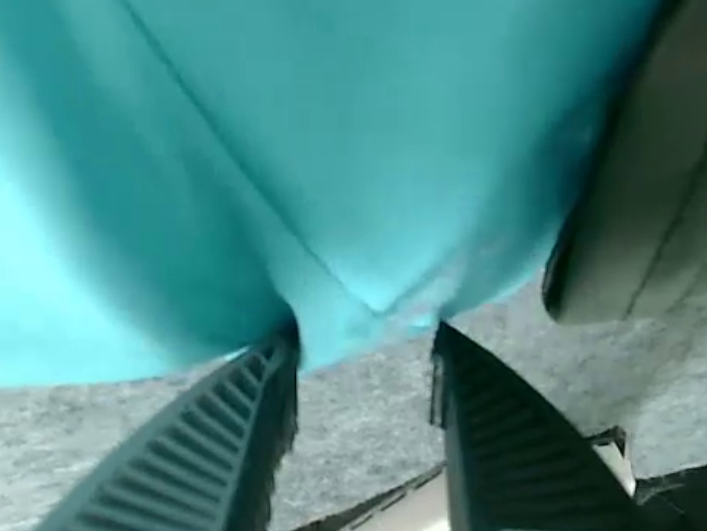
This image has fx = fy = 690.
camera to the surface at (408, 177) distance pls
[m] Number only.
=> 0.115
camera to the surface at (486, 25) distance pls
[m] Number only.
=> 0.099
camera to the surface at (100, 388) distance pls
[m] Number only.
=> 0.145
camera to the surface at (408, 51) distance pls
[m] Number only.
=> 0.099
